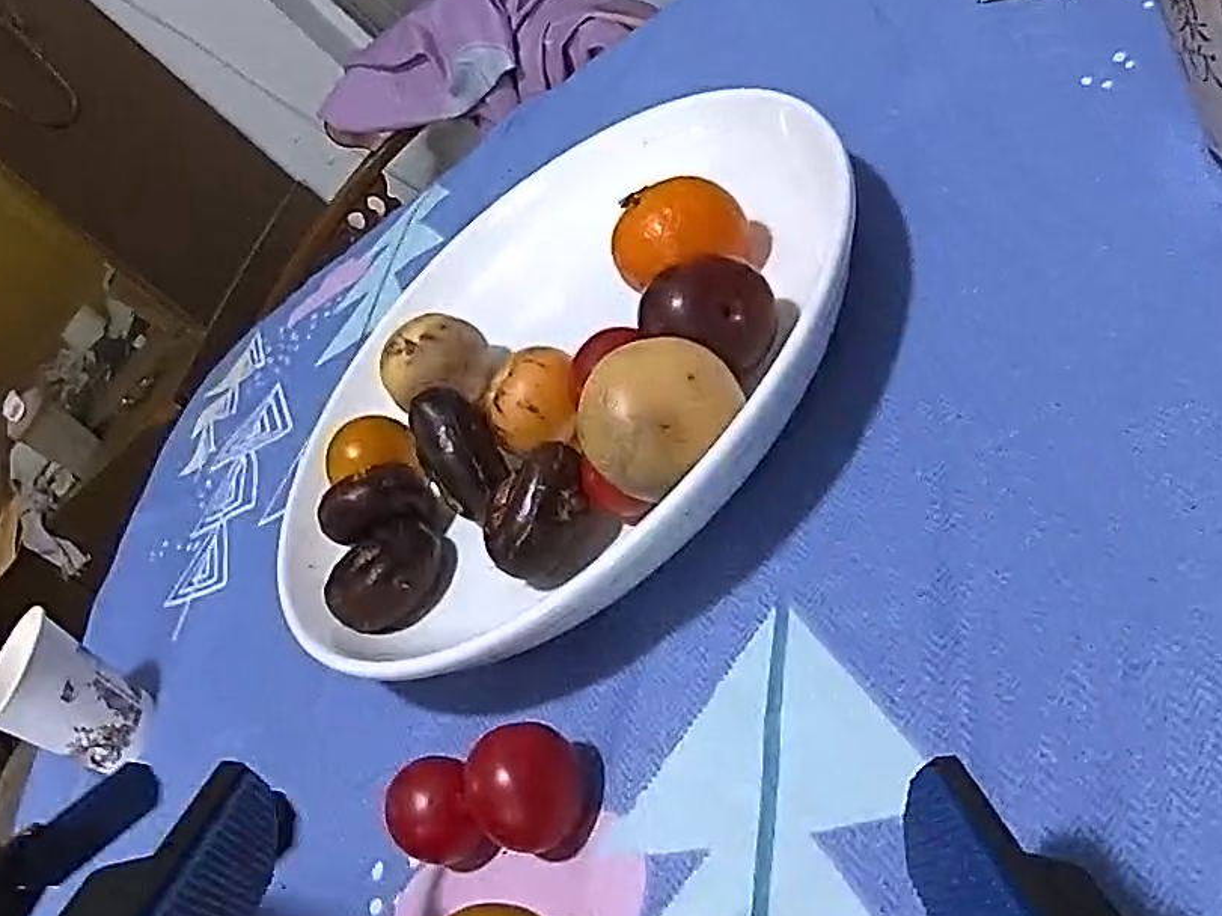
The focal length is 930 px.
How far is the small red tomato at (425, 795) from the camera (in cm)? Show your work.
Real size: about 3.0 cm
Endpoints: (414, 759), (446, 863)
Size in the image = sqrt((446 - 414)^2 + (863 - 759)^2) = 109 px
Depth = focal length * real size / size in the image = 930 * 3.0 / 109 = 25.6 cm
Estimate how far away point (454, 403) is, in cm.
30.1
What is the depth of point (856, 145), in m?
0.315
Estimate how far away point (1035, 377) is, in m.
0.213
